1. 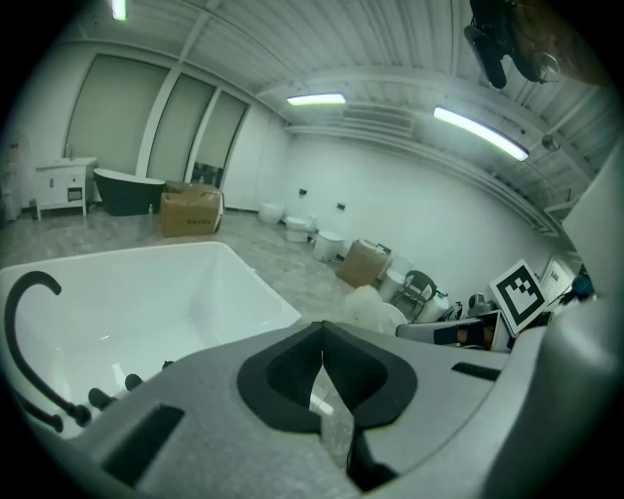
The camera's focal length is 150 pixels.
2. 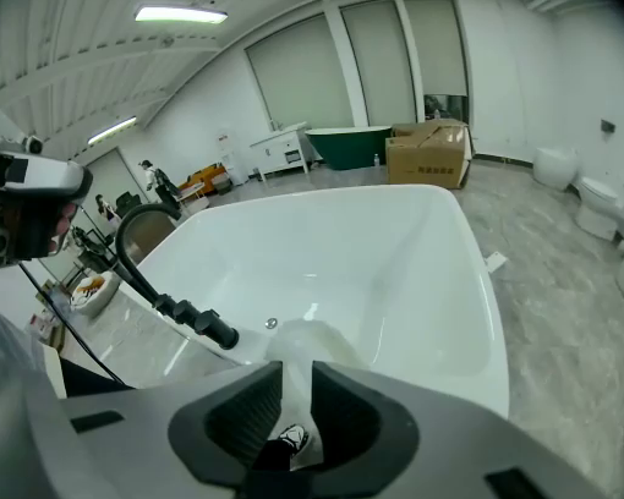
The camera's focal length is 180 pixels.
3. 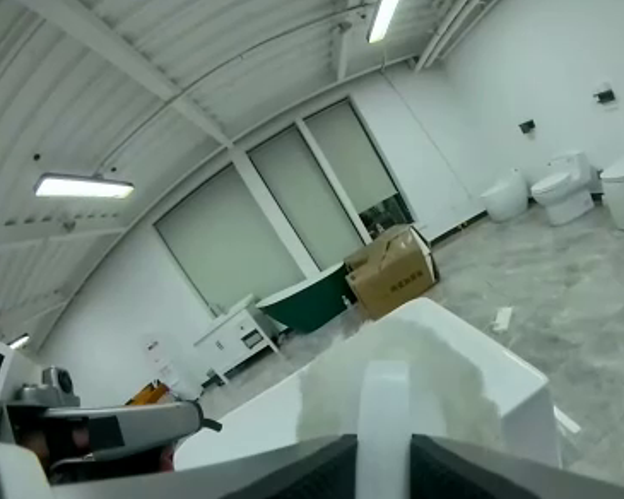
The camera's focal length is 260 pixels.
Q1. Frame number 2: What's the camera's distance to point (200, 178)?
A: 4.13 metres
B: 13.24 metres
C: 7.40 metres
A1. A: 4.13 metres

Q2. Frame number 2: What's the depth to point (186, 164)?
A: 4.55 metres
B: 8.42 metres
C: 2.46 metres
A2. A: 4.55 metres

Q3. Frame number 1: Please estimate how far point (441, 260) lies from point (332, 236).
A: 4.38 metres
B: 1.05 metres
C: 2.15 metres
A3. C: 2.15 metres

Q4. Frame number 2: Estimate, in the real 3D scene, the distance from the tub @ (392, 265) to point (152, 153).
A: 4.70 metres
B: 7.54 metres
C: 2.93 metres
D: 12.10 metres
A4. B: 7.54 metres

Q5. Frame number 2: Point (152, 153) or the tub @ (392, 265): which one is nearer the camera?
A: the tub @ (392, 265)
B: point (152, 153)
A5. A: the tub @ (392, 265)

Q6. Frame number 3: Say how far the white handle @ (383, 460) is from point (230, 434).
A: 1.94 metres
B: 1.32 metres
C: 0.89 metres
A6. B: 1.32 metres

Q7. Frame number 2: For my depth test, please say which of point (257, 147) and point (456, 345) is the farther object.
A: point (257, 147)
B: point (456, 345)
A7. A: point (257, 147)

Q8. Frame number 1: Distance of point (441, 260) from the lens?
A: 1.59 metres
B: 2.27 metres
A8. B: 2.27 metres

